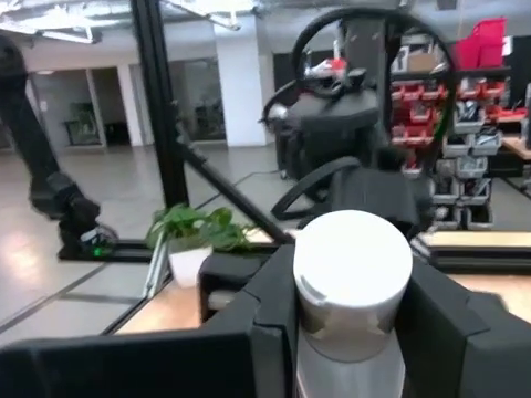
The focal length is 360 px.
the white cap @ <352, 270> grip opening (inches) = 1
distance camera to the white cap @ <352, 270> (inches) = 3
